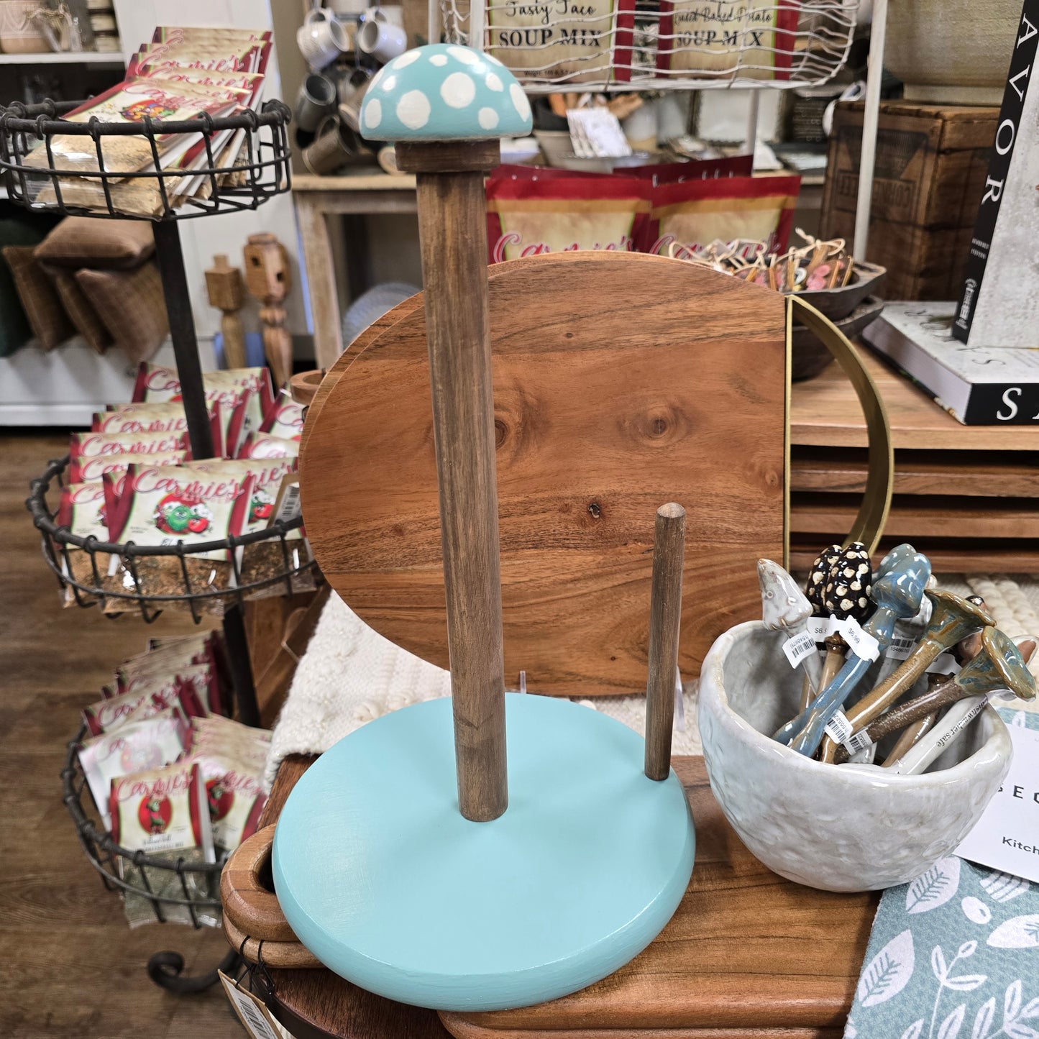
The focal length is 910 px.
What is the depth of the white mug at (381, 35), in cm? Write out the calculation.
Endpoints: (382, 7), (383, 64)
Real span ≈ 10.7 cm
Span in pixels = √((383 - 382)² + (64 - 7)²) = 57 px
Depth = focal length × real span / span in pixels = 910 × 10.7 / 57 = 170.8 cm
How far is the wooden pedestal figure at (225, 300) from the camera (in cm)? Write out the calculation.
Endpoints: (220, 254), (238, 368)
Real span ≈ 27.5 cm
Span in pixels = √((238 - 220)² + (368 - 254)²) = 115 px
Depth = focal length × real span / span in pixels = 910 × 27.5 / 115 = 217.6 cm
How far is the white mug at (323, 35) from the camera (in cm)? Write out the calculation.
Endpoints: (314, 8), (347, 51)
Real span ≈ 10.3 cm
Span in pixels = √((347 - 314)² + (51 - 8)²) = 54 px
Depth = focal length × real span / span in pixels = 910 × 10.3 / 54 = 173.6 cm
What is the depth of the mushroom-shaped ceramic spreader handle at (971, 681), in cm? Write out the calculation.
Endpoints: (836, 751), (1034, 683)
Real span ≈ 9.2 cm
Span in pixels = √((1034 - 836)² + (751 - 683)²) = 209 px
Depth = focal length × real span / span in pixels = 910 × 9.2 / 209 = 40.1 cm
